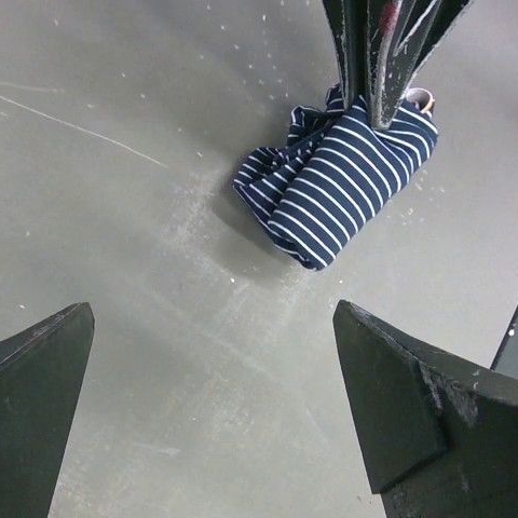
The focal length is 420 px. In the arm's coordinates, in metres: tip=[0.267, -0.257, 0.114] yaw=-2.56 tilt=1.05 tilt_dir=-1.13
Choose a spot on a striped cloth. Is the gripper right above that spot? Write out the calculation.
Striped cloth: at (312, 191)
Spot straight below the gripper: (173, 319)
Offset right in the image ≈ 0.062 m
Offset up in the image ≈ 0.063 m
Image right, in the arm's axes = (cos(yaw), sin(yaw)) = (cos(-2.56), sin(-2.56)) = (-0.836, -0.549)
Image up, in the arm's axes = (-sin(yaw), cos(yaw)) = (0.549, -0.836)
Move = offset right × image right + offset up × image up = 0.062 × (-0.836, -0.549) + 0.063 × (0.549, -0.836) = (-0.017, -0.087) m
Target = tip + move = (0.267, -0.257) + (-0.017, -0.087) = (0.250, -0.344) m
Distance to move = √((-0.017)² + (-0.087)²) = 0.089 m
Lined up (within 0.02 m)? 0.089 ≥ 0.02, so no
